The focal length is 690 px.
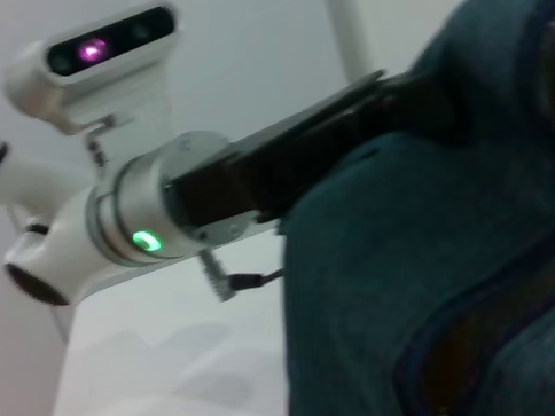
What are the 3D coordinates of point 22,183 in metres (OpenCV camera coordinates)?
(-0.164, -0.015, 0.442)

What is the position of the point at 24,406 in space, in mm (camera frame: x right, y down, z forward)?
(-506, 396, 1395)

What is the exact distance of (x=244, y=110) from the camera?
1.305 metres

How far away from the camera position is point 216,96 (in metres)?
1.297

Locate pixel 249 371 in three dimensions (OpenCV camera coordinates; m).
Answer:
(-0.019, 0.111, 0.475)

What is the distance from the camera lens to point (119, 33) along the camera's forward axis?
352 mm

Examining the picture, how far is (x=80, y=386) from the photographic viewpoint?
0.520 m

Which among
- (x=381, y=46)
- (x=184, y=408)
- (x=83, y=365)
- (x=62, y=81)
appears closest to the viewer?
(x=62, y=81)

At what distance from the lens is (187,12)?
1.252 metres

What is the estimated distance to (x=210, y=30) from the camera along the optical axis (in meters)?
1.263

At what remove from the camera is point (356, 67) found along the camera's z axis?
129.8cm

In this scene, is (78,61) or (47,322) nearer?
(78,61)

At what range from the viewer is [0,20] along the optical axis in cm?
123.3

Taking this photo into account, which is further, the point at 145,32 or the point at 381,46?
the point at 381,46

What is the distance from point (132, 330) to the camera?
1.930ft

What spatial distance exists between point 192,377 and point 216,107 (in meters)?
0.872

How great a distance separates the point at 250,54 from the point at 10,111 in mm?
457

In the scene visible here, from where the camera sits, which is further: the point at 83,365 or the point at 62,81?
the point at 83,365

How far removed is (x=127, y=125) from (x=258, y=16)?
918 millimetres

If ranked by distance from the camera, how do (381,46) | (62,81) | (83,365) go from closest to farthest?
(62,81)
(83,365)
(381,46)

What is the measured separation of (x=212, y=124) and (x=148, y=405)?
0.892 meters

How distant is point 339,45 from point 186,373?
0.910 m

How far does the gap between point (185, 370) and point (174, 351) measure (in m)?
0.034
